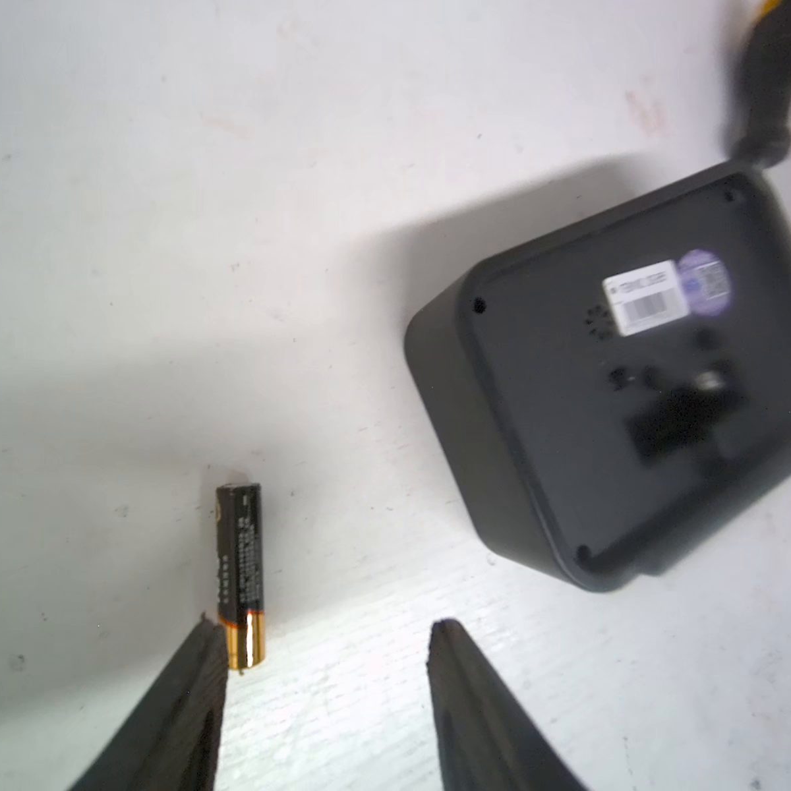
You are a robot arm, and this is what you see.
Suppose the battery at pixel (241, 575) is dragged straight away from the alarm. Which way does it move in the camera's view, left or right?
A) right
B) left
B) left
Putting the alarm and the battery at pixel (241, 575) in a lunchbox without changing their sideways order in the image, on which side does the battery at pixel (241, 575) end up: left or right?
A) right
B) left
B) left
